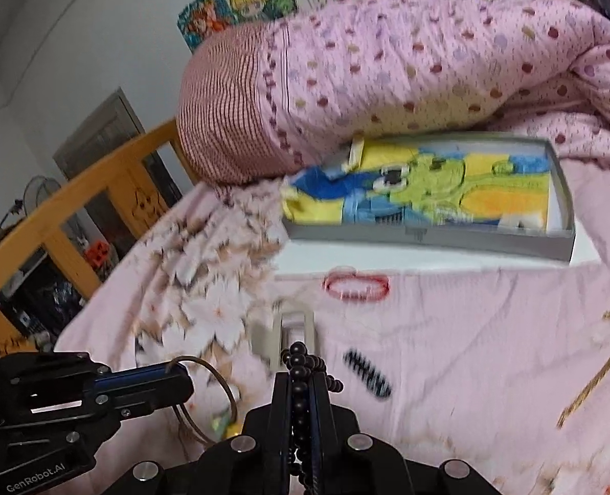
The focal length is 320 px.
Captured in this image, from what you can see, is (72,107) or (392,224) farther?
(72,107)

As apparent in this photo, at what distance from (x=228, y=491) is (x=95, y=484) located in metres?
0.28

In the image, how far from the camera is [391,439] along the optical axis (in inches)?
6.66

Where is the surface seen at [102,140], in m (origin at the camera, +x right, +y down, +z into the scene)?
(-1.152, -0.679, 1.477)

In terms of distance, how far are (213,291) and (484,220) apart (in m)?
0.32

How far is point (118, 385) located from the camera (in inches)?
4.87

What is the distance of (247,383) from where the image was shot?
0.805 feet

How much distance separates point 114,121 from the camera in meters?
1.39

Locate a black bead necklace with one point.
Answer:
(301, 360)

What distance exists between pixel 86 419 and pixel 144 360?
211mm

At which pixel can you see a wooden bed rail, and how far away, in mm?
[73,202], 470 mm

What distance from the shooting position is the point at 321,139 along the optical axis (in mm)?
521

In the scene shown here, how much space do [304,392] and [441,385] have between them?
131 millimetres

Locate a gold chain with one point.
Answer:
(602,374)

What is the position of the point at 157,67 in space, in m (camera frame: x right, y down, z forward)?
(-0.660, -0.872, 1.170)

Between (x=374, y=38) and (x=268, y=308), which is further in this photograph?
(x=374, y=38)

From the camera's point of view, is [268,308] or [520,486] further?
[268,308]

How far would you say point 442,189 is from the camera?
1.269 ft

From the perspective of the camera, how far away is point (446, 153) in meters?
0.46

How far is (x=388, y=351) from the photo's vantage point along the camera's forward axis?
0.23m
